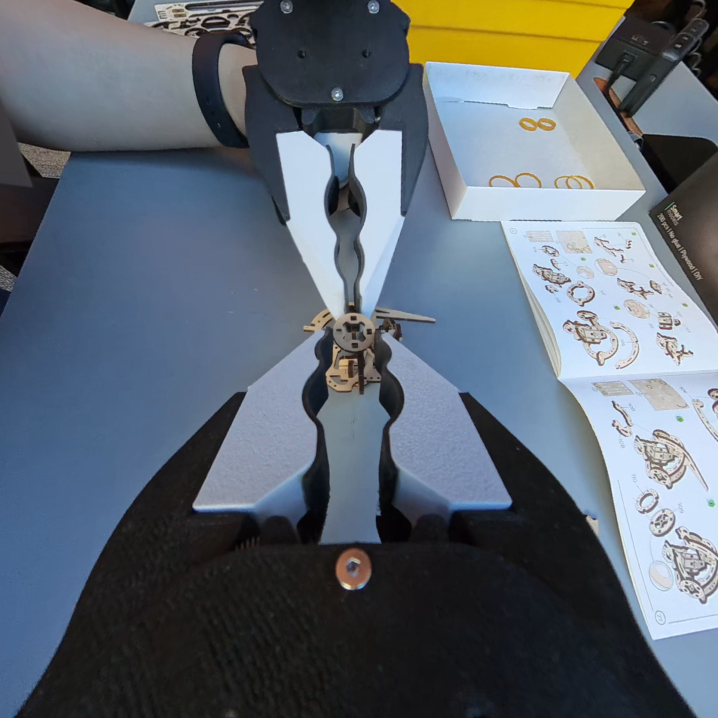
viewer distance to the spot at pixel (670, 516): 18.4 centimetres
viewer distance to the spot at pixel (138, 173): 25.7 centimetres
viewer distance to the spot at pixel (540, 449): 20.0 centimetres
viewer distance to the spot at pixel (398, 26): 14.3 centimetres
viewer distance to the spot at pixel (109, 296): 21.1 centimetres
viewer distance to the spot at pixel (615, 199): 27.0 centimetres
